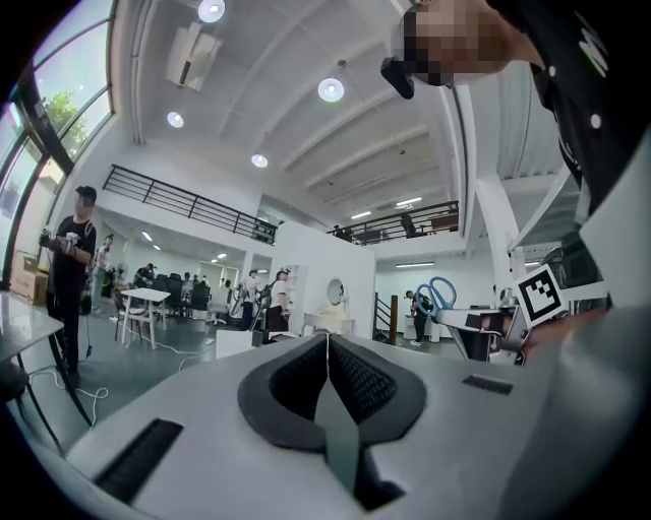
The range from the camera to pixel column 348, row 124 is 13 ft.
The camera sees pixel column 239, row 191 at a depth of 16 ft.
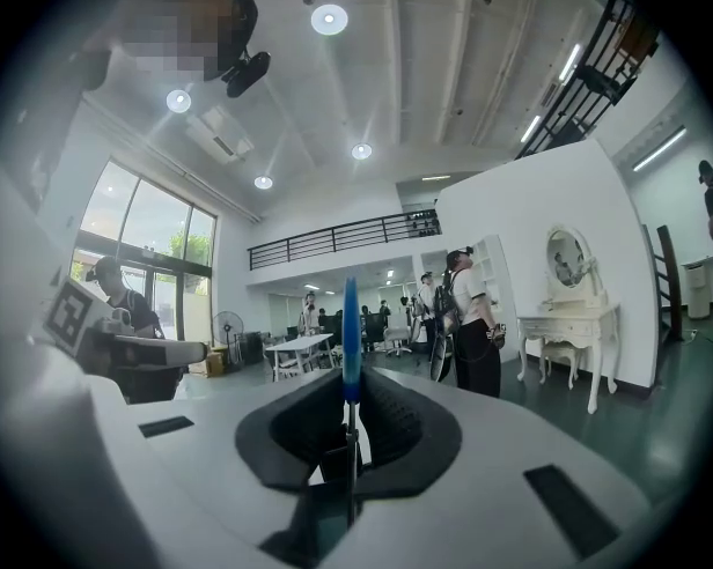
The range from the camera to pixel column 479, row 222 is 8 ft.
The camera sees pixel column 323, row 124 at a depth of 12 ft.
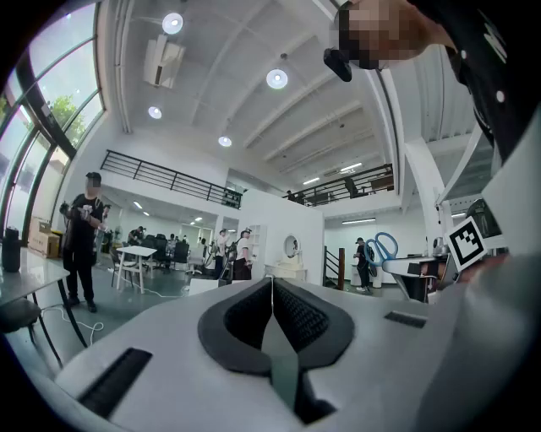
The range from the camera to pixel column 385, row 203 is 10 ft.
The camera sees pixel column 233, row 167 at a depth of 19 ft.
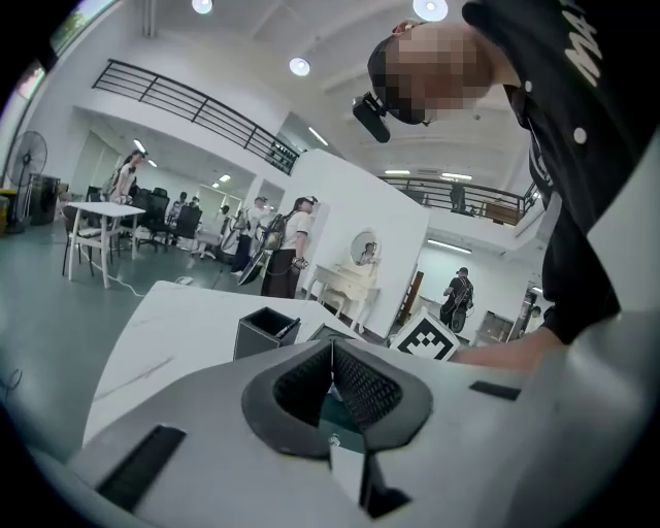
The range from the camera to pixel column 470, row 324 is 10 ft.
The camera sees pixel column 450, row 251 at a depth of 12 ft.
